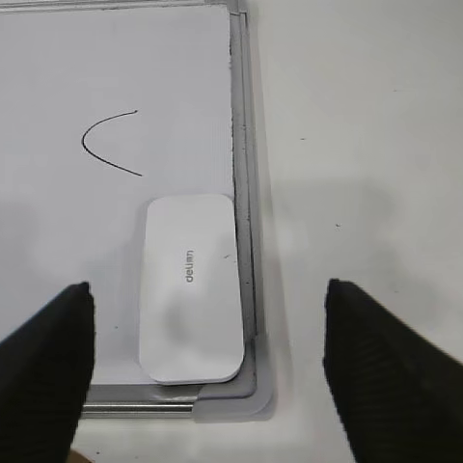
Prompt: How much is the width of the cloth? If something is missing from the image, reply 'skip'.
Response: skip

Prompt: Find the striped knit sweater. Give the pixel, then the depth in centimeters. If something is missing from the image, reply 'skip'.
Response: skip

Prompt: Quick check: width of the white eraser? If something is missing from the image, reply 'skip'.
Response: Somewhere near 5.8cm.

